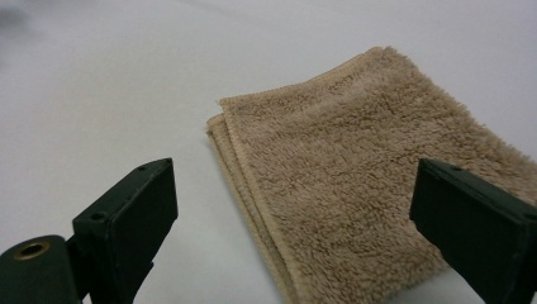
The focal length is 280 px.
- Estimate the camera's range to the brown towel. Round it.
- about 14 cm
